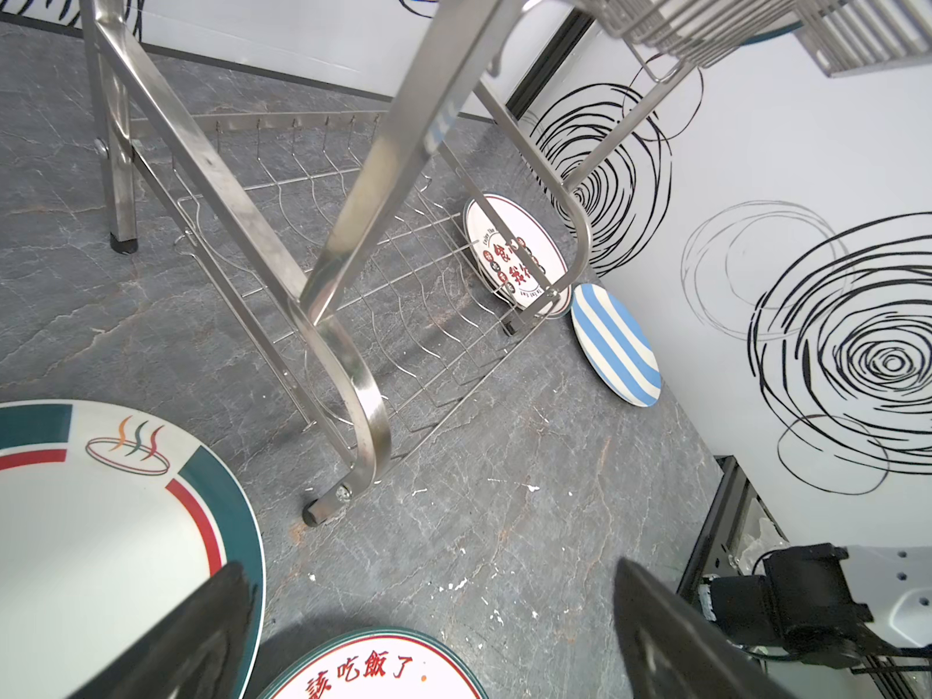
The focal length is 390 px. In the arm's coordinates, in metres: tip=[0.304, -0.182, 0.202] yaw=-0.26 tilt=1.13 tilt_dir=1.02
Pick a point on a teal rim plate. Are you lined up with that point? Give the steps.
Teal rim plate: at (29, 545)
Going straight down, the gripper lands at: (258, 612)
Gap right in the image ≈ -0.114 m
Gap up in the image ≈ 0.024 m
Image right, in the arm's axes = (cos(yaw), sin(yaw)) = (cos(-0.26), sin(-0.26)) = (0.966, -0.257)
Image up, in the arm's axes = (-sin(yaw), cos(yaw)) = (0.257, 0.966)
Move = gap right * image right + gap up * image up = -0.114 * (0.966, -0.257) + 0.024 * (0.257, 0.966) = (-0.104, 0.052) m
Goal = tip + move = (0.304, -0.182) + (-0.104, 0.052) = (0.200, -0.130) m
Length of the move = sqrt((-0.104)^2 + 0.052^2) = 0.116 m
Lined up (within 0.02 m)? 0.116 >= 0.02, so no
